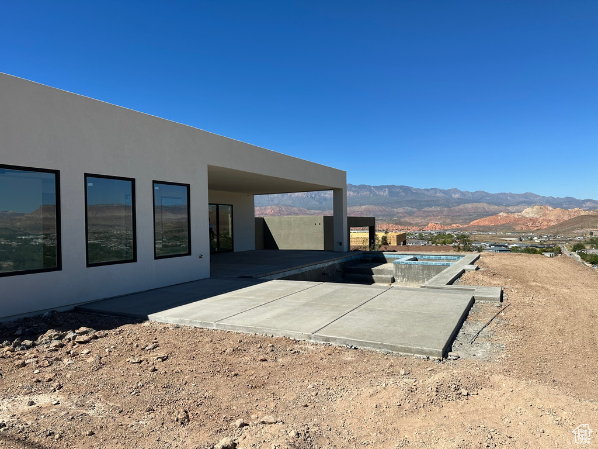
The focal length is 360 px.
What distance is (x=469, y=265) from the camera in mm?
11156

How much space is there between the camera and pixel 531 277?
909 centimetres

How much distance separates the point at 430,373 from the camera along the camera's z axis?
334 cm

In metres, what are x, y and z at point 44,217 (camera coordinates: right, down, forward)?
(-4.11, -0.11, 5.87)

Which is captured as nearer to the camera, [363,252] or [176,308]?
[176,308]

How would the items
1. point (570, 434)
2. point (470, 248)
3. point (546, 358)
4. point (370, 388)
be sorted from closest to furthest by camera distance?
point (570, 434), point (370, 388), point (546, 358), point (470, 248)

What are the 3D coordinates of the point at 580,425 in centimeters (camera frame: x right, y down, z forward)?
(183, 131, 237)

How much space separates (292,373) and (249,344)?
1.02 metres

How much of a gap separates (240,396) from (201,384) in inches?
17.6

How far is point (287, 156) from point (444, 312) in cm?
847

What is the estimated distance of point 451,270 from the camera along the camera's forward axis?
9922mm

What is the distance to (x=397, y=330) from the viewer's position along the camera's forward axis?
4.43 m

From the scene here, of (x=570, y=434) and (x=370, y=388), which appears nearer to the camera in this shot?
(x=570, y=434)

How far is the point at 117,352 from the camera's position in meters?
4.16

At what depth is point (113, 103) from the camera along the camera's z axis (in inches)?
268

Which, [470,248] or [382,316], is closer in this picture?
[382,316]

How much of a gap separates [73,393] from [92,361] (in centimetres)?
78

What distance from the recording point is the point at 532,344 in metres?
4.16

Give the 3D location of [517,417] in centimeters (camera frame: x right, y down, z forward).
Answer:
(150, 132, 249)

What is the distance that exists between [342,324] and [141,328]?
2.78m

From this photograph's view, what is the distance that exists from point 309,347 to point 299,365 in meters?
0.51

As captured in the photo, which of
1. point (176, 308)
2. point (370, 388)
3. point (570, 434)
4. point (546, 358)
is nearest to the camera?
point (570, 434)

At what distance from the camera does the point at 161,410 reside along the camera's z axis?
2.85m
